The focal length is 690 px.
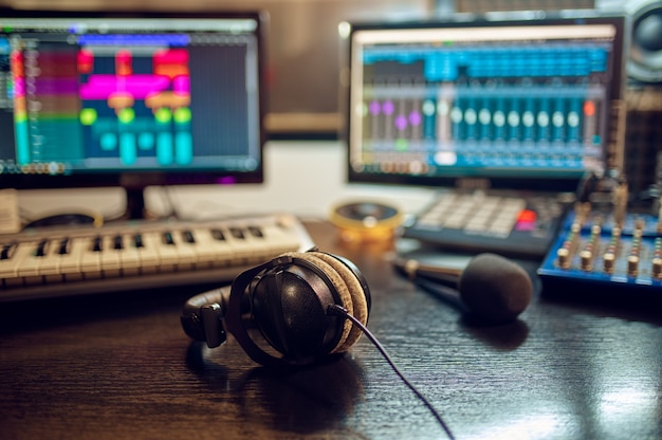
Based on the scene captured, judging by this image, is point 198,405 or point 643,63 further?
point 643,63

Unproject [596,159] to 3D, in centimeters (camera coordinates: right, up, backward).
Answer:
(47, 11, -122)

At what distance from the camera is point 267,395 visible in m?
0.69

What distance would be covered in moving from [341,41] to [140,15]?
46cm

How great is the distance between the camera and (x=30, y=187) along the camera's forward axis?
115 centimetres

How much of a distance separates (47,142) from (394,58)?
62 centimetres

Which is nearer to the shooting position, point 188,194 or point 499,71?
point 499,71

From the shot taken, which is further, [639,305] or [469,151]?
[469,151]

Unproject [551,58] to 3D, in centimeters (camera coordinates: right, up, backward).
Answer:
(39, 28, -121)

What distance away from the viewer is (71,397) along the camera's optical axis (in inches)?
27.1

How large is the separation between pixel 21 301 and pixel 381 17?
36.6 inches

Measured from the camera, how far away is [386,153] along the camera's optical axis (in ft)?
4.28

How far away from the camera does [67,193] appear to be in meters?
1.50

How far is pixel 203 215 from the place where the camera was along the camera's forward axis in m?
1.48

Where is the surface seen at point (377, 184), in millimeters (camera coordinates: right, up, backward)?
(88, 67, -1314)

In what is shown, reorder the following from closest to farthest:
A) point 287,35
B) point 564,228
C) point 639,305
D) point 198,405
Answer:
point 198,405
point 639,305
point 564,228
point 287,35

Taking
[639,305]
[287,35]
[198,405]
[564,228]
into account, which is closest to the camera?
[198,405]

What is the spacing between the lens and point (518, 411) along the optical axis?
0.65 m

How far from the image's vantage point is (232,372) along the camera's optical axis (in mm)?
741

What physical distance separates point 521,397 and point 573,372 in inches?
3.4

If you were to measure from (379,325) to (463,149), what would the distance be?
523 mm

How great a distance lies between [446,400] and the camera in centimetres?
67

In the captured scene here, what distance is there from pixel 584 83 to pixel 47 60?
91 centimetres
